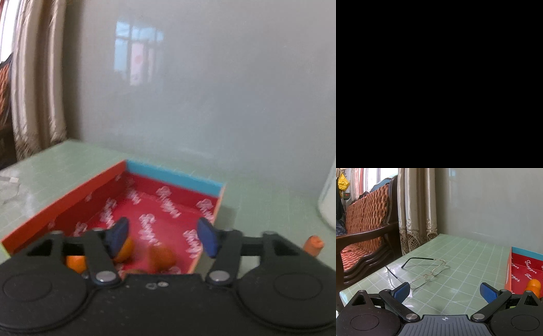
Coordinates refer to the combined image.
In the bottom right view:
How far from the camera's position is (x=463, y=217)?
0.551 m

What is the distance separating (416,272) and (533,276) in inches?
13.34

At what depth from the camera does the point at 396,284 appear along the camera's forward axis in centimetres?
25.3

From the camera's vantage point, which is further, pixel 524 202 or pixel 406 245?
pixel 406 245

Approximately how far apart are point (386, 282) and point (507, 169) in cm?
62.1

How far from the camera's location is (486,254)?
14.95 inches

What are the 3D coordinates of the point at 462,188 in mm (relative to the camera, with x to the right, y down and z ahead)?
(110, -318, 496)

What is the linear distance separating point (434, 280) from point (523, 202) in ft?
1.570

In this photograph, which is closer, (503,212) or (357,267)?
(503,212)

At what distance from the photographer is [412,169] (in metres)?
0.448

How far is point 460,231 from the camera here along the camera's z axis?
59.1 cm

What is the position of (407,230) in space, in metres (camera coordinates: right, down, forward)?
(-0.163, -0.110, 0.568)

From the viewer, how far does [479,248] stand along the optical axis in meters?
0.431

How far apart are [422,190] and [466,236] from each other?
340 millimetres

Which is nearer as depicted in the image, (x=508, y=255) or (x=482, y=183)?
(x=508, y=255)

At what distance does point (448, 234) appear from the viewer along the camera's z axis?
639mm

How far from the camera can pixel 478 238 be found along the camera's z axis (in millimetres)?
546

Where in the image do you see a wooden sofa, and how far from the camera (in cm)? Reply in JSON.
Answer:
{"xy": [361, 236], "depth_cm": 45.5}
